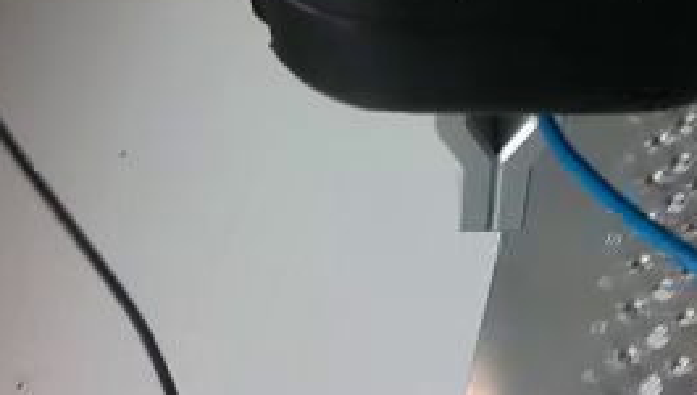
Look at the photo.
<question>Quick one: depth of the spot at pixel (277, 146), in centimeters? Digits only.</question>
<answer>44</answer>
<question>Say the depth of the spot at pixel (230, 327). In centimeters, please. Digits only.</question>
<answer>40</answer>
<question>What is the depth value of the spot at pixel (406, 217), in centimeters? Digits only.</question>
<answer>39</answer>
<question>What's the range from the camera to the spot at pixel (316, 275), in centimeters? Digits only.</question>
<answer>39</answer>
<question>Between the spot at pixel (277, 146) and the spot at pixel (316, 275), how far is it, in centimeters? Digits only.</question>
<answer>8</answer>
